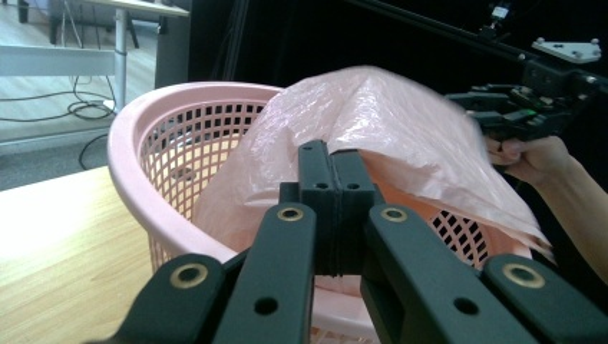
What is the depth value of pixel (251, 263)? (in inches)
2.4 inches.
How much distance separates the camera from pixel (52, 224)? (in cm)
40.7 centimetres.
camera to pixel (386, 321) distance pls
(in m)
0.073 metres.
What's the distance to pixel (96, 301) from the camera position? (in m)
0.339 metres.
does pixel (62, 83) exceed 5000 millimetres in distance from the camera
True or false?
False.
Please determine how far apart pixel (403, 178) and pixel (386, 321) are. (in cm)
10.4 centimetres.
